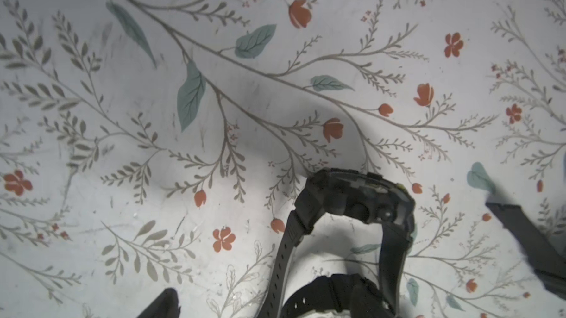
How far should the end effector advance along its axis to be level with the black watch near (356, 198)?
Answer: About 2.8 centimetres along the axis.
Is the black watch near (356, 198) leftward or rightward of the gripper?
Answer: I'm going with right.
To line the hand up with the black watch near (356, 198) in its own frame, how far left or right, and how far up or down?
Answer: Move 4.7 centimetres right and 3.1 centimetres up.
